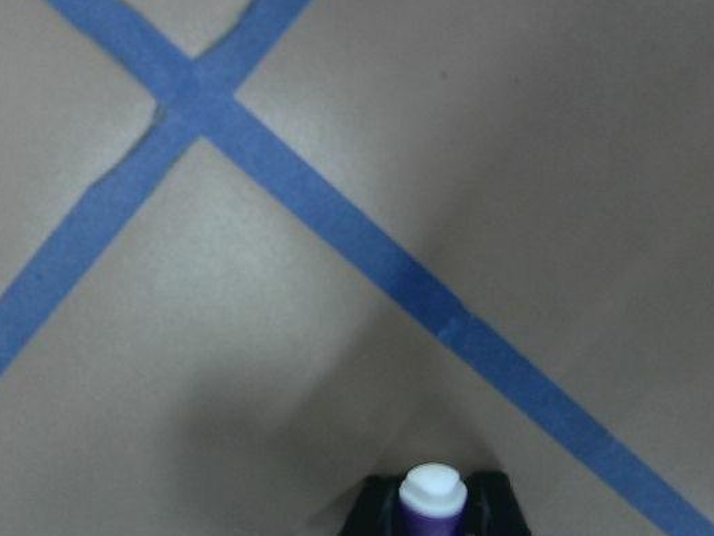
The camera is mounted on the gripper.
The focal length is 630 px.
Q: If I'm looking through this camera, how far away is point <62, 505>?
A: 16.0 centimeters.
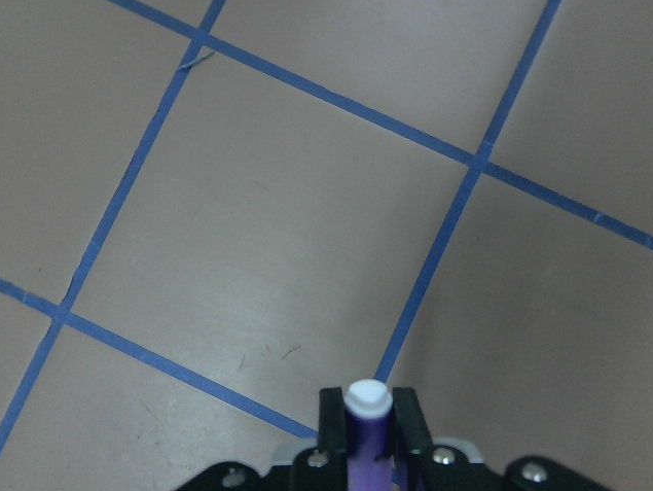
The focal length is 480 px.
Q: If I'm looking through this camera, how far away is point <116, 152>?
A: 39.2 centimeters.
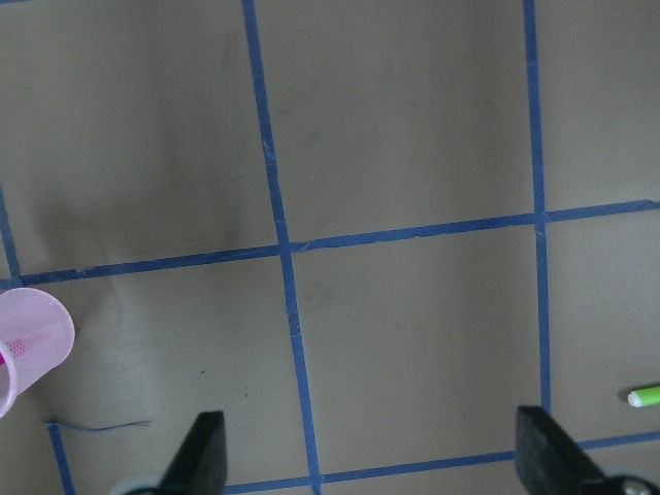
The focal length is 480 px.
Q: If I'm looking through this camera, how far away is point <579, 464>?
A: 11.3 centimeters.
